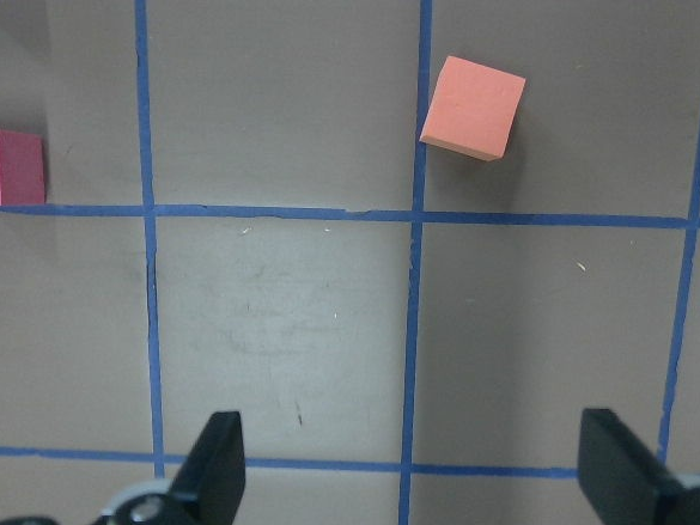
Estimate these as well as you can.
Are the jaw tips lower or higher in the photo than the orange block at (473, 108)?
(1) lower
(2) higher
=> 1
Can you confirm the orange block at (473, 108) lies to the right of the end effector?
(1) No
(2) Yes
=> 2
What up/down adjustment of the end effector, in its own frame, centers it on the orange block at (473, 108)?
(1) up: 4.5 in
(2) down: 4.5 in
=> 1
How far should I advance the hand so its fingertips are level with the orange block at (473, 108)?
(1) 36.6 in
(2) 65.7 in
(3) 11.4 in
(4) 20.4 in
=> 3
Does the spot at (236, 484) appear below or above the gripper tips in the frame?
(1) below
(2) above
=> 1
